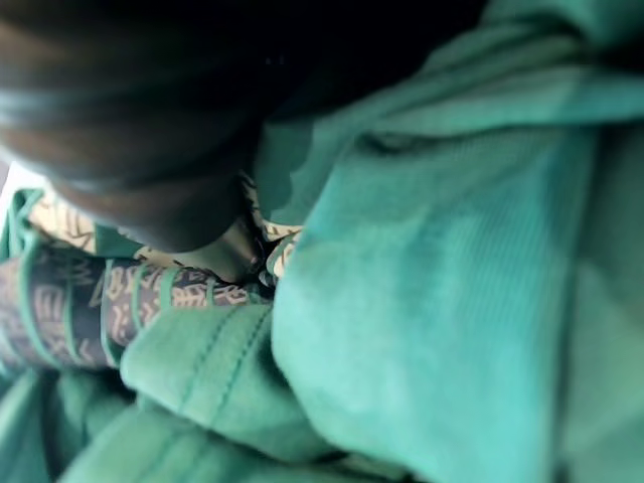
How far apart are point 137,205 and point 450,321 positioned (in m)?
0.072

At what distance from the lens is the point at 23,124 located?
0.051 m

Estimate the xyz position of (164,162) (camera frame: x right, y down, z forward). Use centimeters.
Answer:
(-3.3, -2.0, 6.6)

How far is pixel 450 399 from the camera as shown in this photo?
2.02 inches

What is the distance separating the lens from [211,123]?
66 mm

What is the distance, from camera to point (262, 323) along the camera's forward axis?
6.5 centimetres

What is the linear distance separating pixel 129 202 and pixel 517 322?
8.2cm

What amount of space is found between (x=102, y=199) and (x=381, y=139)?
6.4cm

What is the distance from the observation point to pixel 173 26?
48 millimetres

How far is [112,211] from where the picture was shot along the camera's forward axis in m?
0.074

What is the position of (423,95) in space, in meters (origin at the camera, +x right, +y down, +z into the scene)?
(0.023, -0.033, 0.063)

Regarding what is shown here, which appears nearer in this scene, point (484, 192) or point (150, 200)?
point (484, 192)

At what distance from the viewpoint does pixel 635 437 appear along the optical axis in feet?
0.125

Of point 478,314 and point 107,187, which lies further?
point 107,187

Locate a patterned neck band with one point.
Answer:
(70,302)

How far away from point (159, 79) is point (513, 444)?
3.27 inches

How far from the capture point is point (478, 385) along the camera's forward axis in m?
0.048

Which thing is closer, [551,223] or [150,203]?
[551,223]
